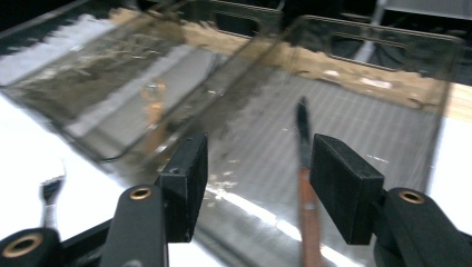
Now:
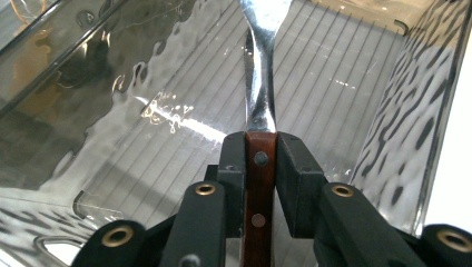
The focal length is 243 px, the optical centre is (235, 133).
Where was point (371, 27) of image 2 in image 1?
[387, 102]
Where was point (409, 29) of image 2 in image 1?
[422, 104]
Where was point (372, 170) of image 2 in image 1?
hidden
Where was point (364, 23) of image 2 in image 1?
[382, 100]
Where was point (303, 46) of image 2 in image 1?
[336, 115]
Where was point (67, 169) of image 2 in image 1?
hidden
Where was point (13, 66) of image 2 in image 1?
[169, 121]
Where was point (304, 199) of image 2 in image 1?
on the gripper
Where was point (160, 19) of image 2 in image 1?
[242, 98]
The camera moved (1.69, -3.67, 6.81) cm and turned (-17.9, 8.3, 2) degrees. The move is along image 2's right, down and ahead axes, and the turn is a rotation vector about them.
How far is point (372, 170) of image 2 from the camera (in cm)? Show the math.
In image 1: hidden, so can't triangulate
Depth by eye ~ 13.1 cm
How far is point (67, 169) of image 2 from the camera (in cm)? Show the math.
In image 1: hidden, so can't triangulate
Depth by eye ~ 15.9 cm
